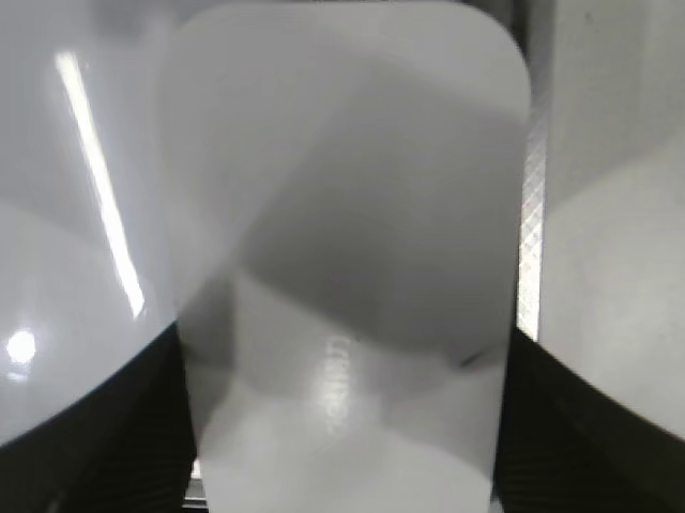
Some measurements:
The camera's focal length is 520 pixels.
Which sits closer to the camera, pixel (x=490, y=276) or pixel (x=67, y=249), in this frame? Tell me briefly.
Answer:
Pixel (x=490, y=276) is nearer the lens.
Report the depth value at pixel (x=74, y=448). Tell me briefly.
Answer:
6.9 centimeters or so.
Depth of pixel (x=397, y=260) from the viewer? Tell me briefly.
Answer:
9.6 centimeters from the camera.
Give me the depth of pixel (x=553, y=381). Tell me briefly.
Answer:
8.8 centimeters, roughly.
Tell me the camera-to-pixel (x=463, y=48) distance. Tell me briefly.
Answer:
8.7 centimeters, roughly.
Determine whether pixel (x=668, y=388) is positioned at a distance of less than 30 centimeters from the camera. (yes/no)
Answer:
Yes.
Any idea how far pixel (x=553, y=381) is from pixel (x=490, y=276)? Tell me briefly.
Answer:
That's roughly 2.1 centimeters.
